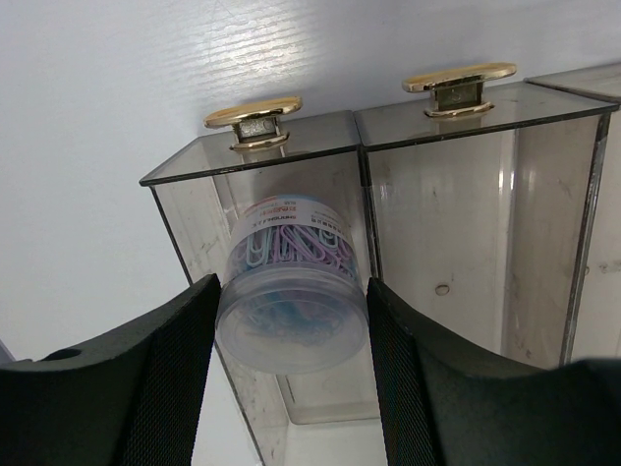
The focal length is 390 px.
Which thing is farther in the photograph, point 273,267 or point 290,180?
point 290,180

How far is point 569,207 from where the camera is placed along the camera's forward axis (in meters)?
0.150

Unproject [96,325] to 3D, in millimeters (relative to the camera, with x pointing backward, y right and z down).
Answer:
(-255, -144, 62)

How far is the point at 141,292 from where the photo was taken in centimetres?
24.0

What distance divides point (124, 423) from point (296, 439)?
0.267 m

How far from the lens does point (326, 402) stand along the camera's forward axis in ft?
0.918

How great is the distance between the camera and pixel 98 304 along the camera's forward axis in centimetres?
24.6

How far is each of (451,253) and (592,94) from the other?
0.105 m

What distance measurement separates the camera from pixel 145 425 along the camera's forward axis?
0.079m

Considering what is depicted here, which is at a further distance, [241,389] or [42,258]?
[42,258]

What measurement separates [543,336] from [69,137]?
0.259m

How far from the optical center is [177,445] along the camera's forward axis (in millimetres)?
97

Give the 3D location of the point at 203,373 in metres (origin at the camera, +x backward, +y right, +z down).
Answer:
(-0.120, -0.034, 0.044)

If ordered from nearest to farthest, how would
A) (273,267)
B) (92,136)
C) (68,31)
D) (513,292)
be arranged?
(273,267) → (68,31) → (92,136) → (513,292)

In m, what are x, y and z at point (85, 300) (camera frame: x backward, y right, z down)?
(-0.245, -0.145, 0.043)

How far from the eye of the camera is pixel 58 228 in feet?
0.723

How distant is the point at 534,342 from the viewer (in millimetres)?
202

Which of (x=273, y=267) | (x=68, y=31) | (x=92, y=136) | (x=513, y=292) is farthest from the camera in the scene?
(x=513, y=292)

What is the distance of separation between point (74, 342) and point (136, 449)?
23.1cm

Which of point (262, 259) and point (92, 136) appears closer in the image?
point (262, 259)

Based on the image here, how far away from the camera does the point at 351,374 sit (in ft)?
0.867

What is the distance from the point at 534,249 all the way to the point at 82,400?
200 millimetres

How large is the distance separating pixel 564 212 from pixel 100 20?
214 millimetres
